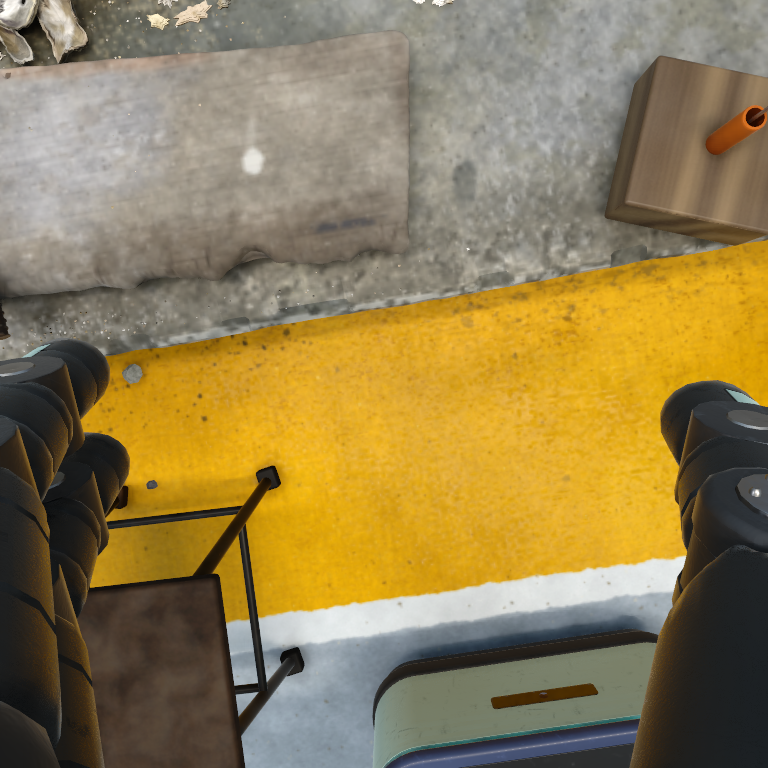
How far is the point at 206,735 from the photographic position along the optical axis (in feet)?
1.80

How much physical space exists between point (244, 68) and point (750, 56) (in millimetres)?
396

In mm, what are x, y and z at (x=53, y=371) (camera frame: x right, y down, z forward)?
(-76, -3, 119)

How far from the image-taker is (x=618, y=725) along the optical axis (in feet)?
2.01

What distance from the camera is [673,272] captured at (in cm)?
84.0

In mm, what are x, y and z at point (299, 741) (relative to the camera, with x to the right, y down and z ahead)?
(-144, 608, 876)

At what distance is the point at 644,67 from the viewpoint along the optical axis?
41.2 cm

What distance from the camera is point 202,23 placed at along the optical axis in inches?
16.36

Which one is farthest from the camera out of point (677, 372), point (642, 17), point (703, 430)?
point (677, 372)

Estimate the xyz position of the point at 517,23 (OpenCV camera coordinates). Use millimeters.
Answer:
(107, -288, 412)

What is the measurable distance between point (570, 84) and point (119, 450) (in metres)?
0.43

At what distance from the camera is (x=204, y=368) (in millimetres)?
857

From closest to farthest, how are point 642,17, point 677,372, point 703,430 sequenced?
1. point 703,430
2. point 642,17
3. point 677,372

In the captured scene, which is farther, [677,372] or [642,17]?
[677,372]

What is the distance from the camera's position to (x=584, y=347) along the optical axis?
33.32 inches

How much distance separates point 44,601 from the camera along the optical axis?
6.3cm

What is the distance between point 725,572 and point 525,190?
39.3cm

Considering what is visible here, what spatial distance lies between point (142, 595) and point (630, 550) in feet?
2.42

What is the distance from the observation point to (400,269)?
0.42 m

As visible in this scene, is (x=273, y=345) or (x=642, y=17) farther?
(x=273, y=345)

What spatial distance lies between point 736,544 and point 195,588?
56.1 cm

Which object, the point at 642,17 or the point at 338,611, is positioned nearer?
the point at 642,17
